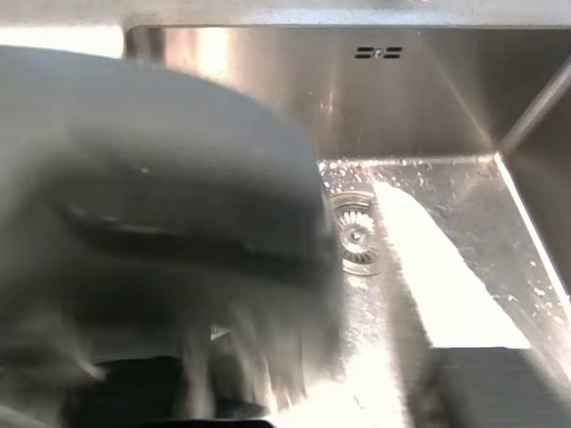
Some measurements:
Q: What's the distance from my viewpoint to the spot at (527, 85)?
A: 534 mm
Q: does the spot at (326, 52) sit closer to the lens than the spot at (427, 162) does
Return a boolean.
A: true
Q: The spot at (377, 95) is how far from the camera?
A: 513 mm
Q: Estimate how far from the lens the spot at (521, 101) is.
A: 552 mm
Q: The spot at (568, 340) and the spot at (160, 5): which one is nearer to the camera?
A: the spot at (160, 5)
Q: Please estimate how far the spot at (160, 5) lies from the spot at (377, 95).
A: 244 mm
Q: How far would I have to move to get from the spot at (527, 85) to the spot at (521, 101) in a straight line?
A: 22 mm
